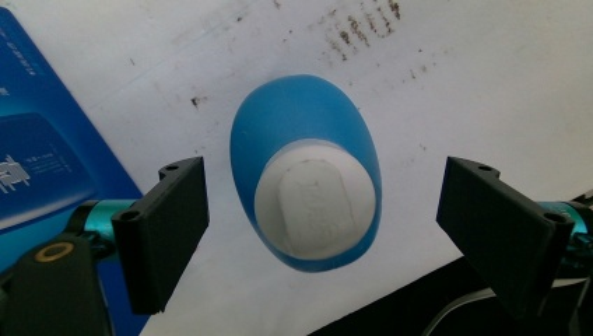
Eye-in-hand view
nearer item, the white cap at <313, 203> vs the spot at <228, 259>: the white cap at <313, 203>
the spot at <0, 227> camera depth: 0.152 m
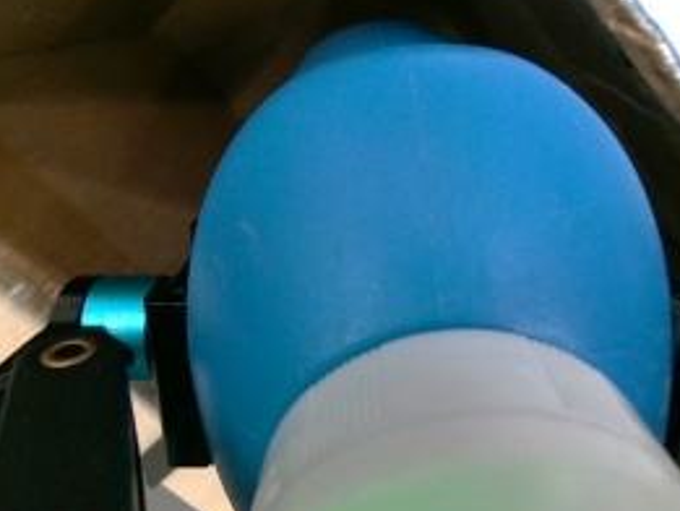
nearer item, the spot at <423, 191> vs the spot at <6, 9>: the spot at <423, 191>
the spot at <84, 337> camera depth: 0.075 m
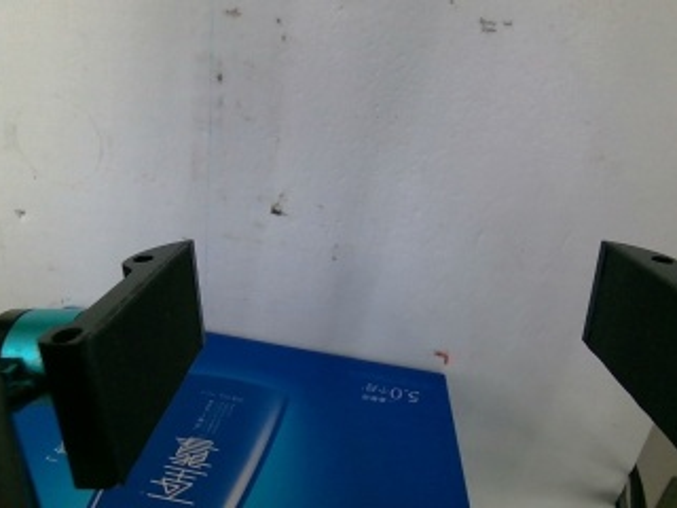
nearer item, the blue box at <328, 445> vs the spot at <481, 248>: the blue box at <328, 445>
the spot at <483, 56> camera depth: 0.227 m
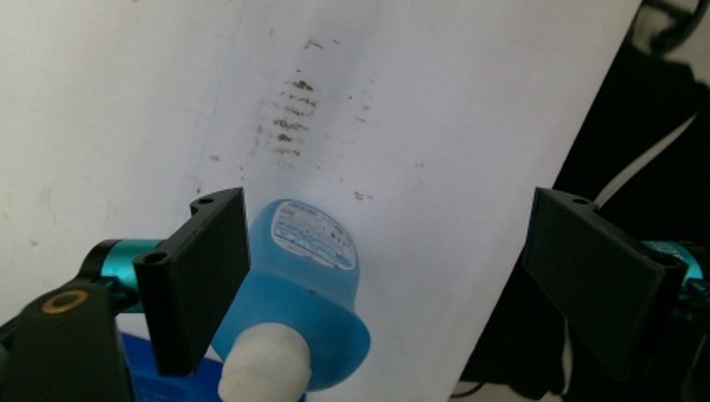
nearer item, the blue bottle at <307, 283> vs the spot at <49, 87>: the blue bottle at <307, 283>
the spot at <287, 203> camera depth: 0.300 m
